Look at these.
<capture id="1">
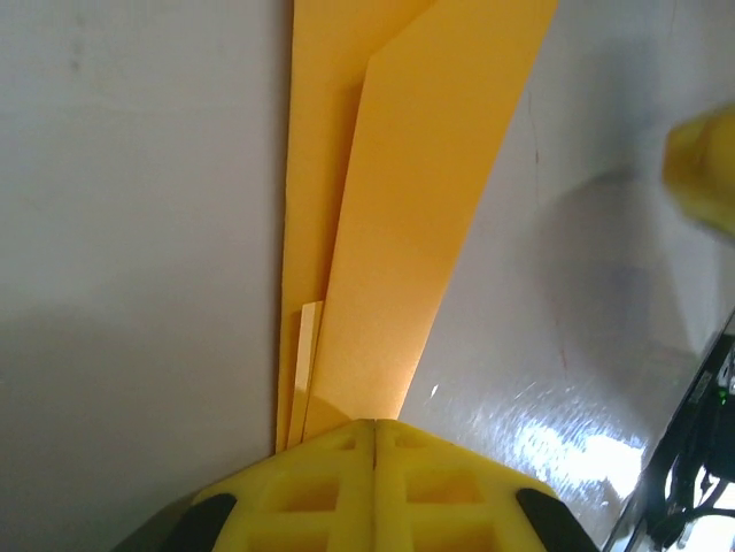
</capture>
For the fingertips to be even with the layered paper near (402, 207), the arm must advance 18 mm.
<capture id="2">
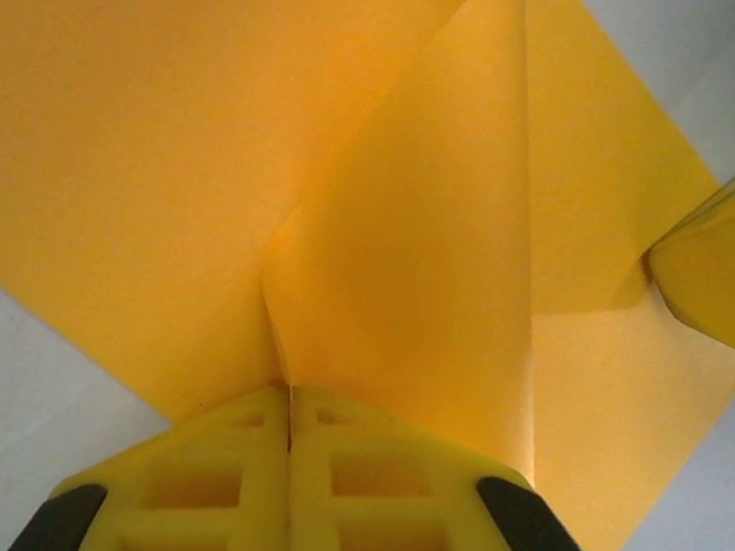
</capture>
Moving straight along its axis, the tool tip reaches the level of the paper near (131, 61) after 17 mm.
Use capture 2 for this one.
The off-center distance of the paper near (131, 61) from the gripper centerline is 24 mm to the left.
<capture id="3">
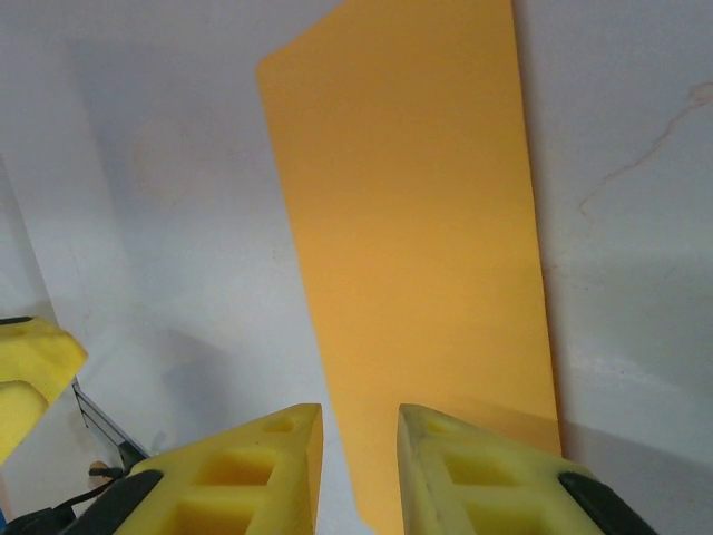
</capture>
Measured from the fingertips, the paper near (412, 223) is 61 mm away.
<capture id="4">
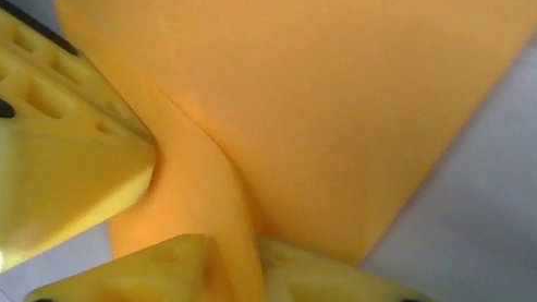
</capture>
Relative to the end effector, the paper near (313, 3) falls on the right.
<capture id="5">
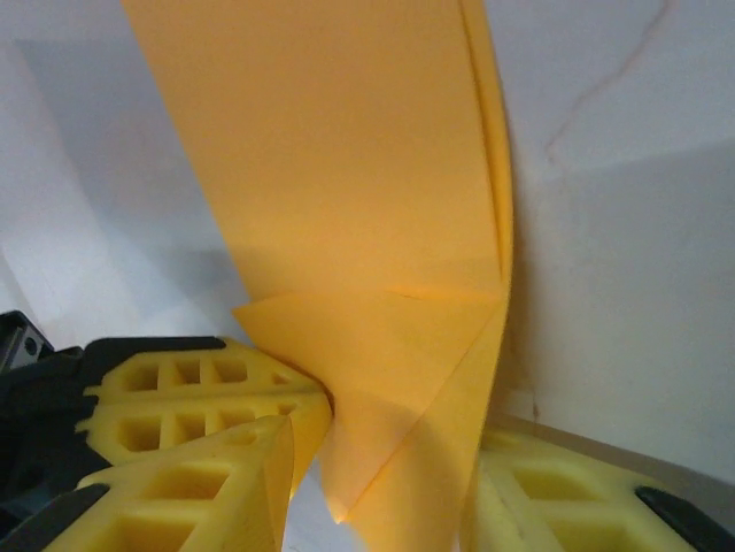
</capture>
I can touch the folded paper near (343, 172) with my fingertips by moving 6 mm to the left, 48 mm up and 29 mm forward.
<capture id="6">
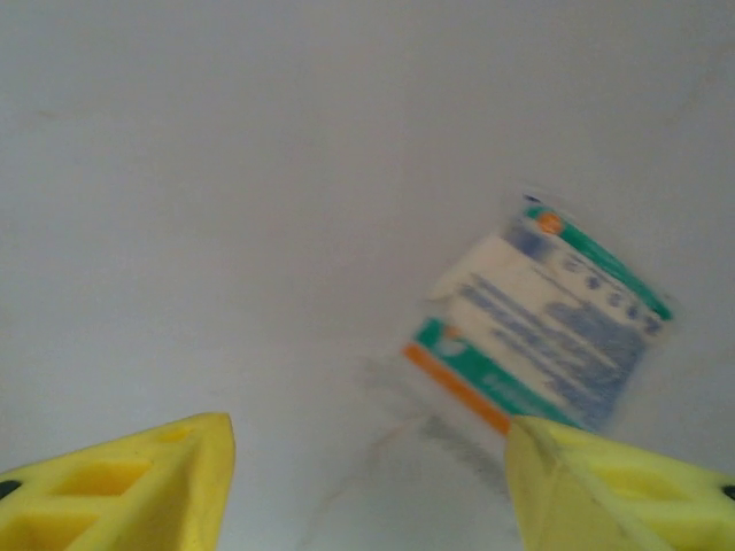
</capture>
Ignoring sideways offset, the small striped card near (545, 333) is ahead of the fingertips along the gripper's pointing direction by 92 mm.
